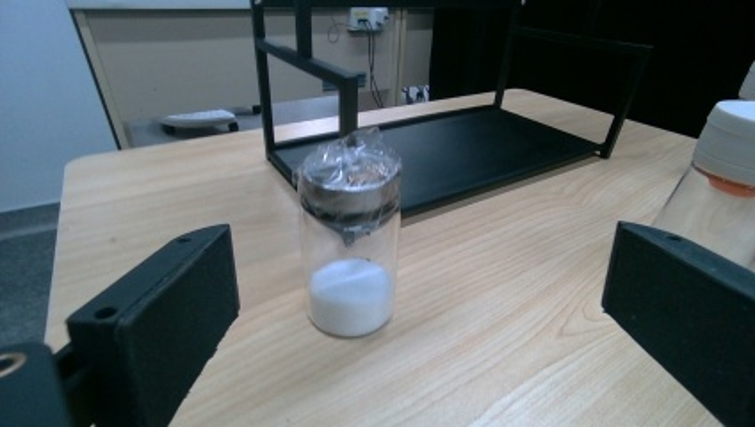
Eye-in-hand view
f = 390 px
What would you say the width of the little white powder is?
a. 4.7 inches
b. 1.3 inches
c. 2.0 inches
d. 3.1 inches
c
Quick check: how far is the spice jar at (349, 173) from the white-lidded jar at (706, 214)?
a. 9.5 inches
b. 5.4 inches
a
Camera-to-lid at (725, 150) range?
a. 9.6 inches
b. 18.2 inches
a
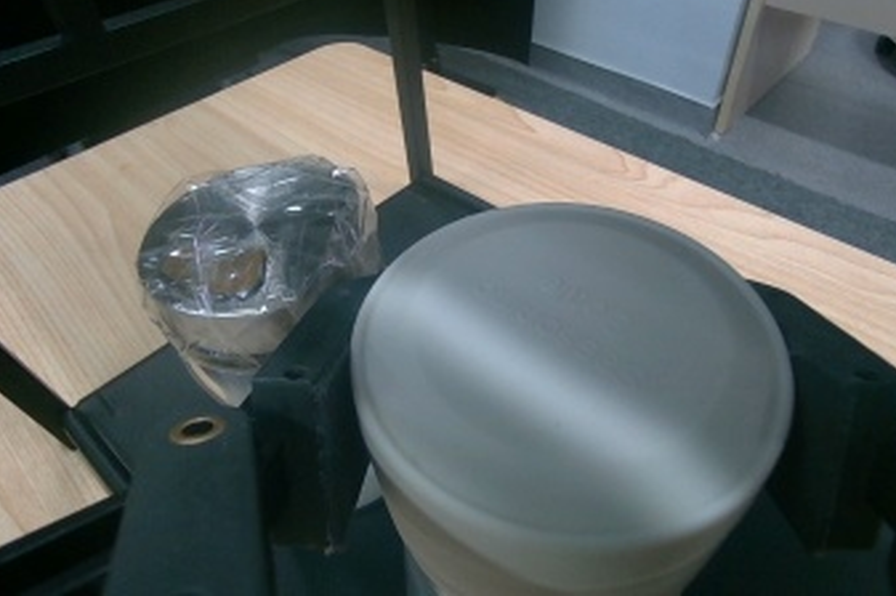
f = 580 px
What would you say the width of the pale round lid is?
a. 20.9 inches
b. 10.0 inches
c. 2.3 inches
d. 4.8 inches
c
Camera-to-pale round lid range?
a. 3.1 inches
b. 5.0 inches
c. 2.0 inches
a
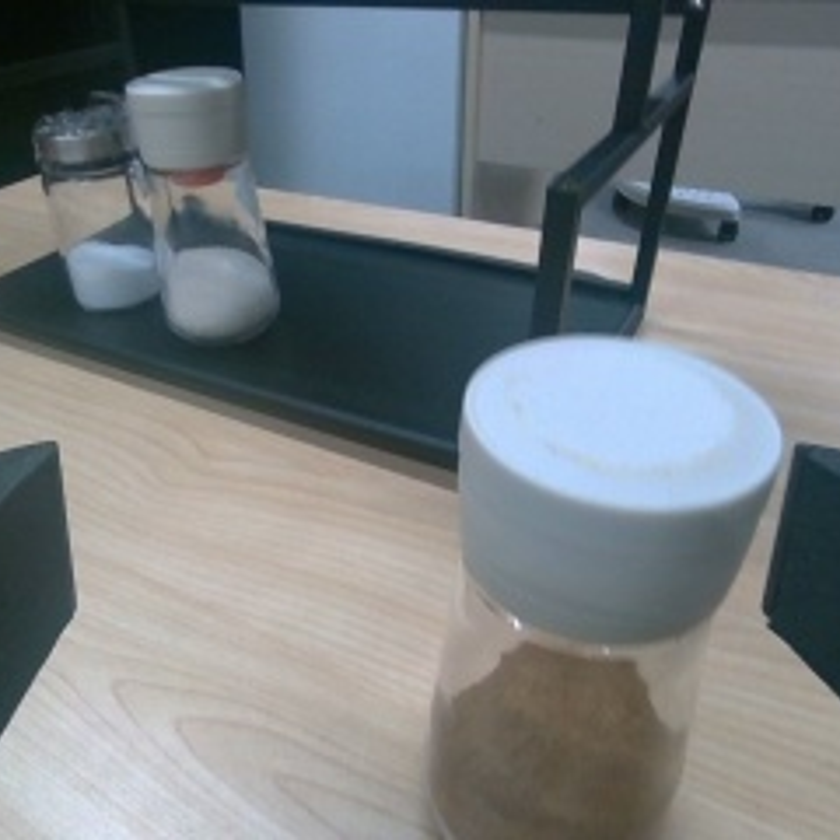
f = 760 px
What would you say the width of the white-lidded jar at (187, 103) is?
a. 1.2 inches
b. 2.2 inches
c. 4.2 inches
b
Camera-to-little white powder at (218, 288) range?
a. 36.5 inches
b. 16.6 inches
b
